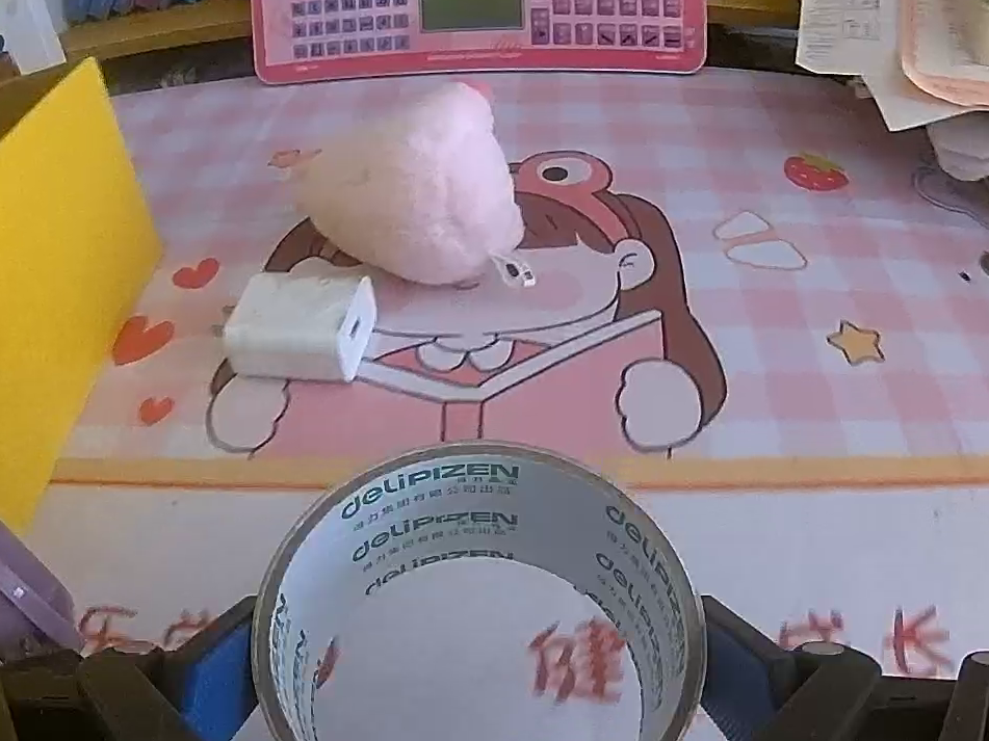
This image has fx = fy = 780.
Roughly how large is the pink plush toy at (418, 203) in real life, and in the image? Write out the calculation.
Real size ≈ 7.5 cm
Opposite edges: (377, 121), (458, 281)
Size in the image = √((458 - 377)² + (281 - 121)²) = 179 px
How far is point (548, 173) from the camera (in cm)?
39.9
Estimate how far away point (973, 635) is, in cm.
21.2
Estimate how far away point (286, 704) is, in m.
0.114
